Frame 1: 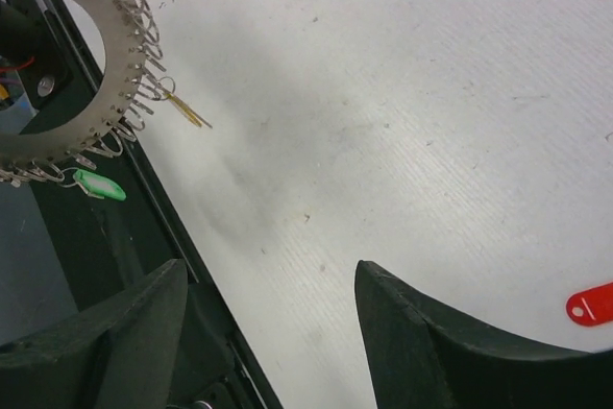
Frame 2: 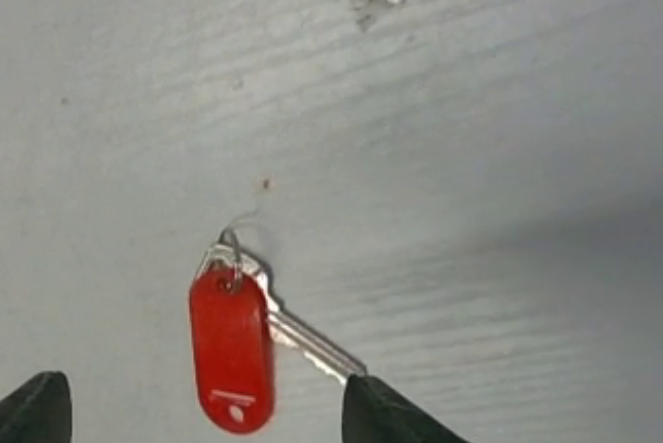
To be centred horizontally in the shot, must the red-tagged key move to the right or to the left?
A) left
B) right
B)
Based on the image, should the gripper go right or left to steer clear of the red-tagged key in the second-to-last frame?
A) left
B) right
A)
